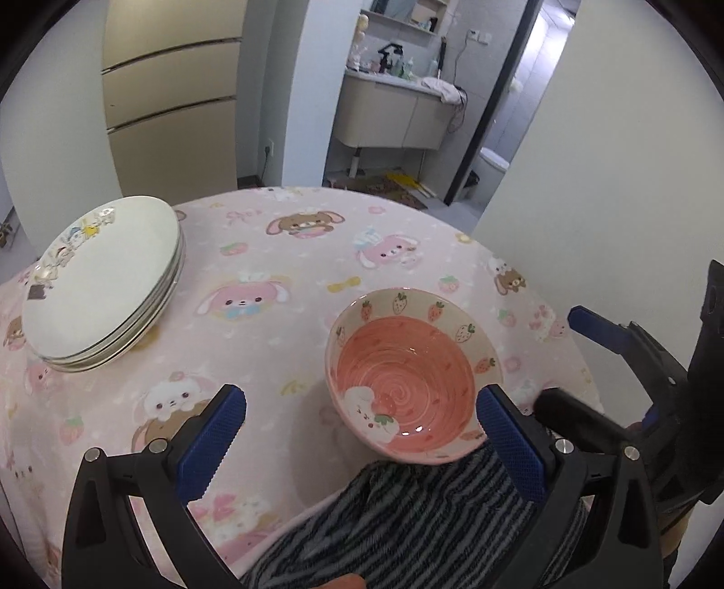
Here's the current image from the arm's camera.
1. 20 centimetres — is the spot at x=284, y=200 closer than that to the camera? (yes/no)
no
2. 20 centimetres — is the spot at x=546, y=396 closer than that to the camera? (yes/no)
yes
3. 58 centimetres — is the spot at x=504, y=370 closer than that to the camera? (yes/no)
yes
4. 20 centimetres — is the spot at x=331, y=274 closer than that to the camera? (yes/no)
no
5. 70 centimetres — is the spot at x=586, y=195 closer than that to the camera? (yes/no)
yes
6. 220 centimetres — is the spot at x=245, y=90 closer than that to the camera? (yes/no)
yes
